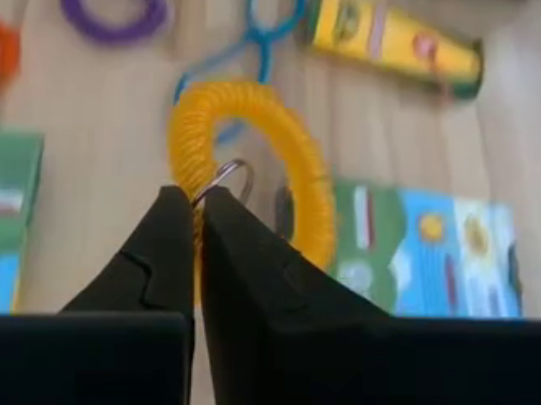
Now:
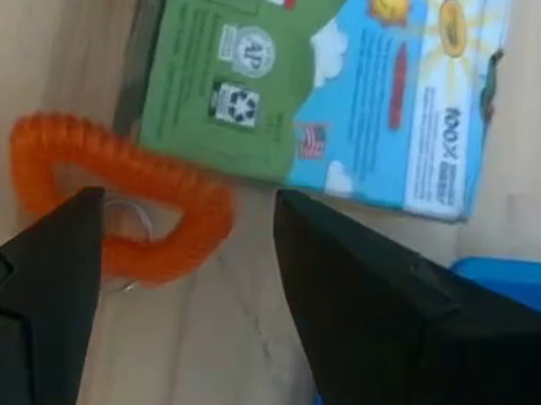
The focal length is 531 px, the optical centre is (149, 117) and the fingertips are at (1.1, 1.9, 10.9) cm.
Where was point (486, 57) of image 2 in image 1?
[504, 251]
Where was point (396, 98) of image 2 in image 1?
[451, 290]
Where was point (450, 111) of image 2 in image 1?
[491, 290]
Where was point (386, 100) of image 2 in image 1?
[445, 292]
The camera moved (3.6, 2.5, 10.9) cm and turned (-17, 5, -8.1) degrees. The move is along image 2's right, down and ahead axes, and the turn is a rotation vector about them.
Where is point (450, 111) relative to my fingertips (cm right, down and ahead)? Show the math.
Match in image 1: (491, 290)
Lens distortion: small
Without the rotation = (491, 290) rotated by (17, -5, 8.1) degrees = (397, 161)
Disparity in x = 397 - 450 = -53 px
Pixels from centre = 397 - 149 = 248 px
Depth = (focal length * move right - pixels from centre * move ahead) / disparity = (531 * 3.6 - 248 * 10.9) / (-53) = (1911.6 - 2703.2) / (-53) = -791.6 / (-53) = 14.9 cm
Right of the camera = (x - centre x) * depth / focal length = (450 - 149) * 14.9 / 531 = 8.4 cm
Down from the camera = (y - centre y) * depth / focal length = (111 - 117) * 14.9 / 531 = -0.2 cm
Offset = (right, down, depth) - fingertips = (8.4, -0.2, 14.9) - (1.1, 1.9, 10.9) = (7.3, -2.1, 4.0) cm
Between the fingers? no
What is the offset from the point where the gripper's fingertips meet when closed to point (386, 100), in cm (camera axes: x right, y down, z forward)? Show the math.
Match in image 1: (445, 292)
Lens distortion: too large to triangulate
Estimated depth ~ 14.0 cm
Right of the camera = (x - centre x) * depth / focal length = (386 - 149) * 14.0 / 531 = 6.2 cm
Down from the camera = (y - centre y) * depth / focal length = (100 - 117) * 14.0 / 531 = -0.4 cm
Offset = (right, down, depth) - fingertips = (6.2, -0.4, 14.0) - (1.1, 1.9, 10.9) = (5.1, -2.3, 3.1) cm
Between the fingers? no
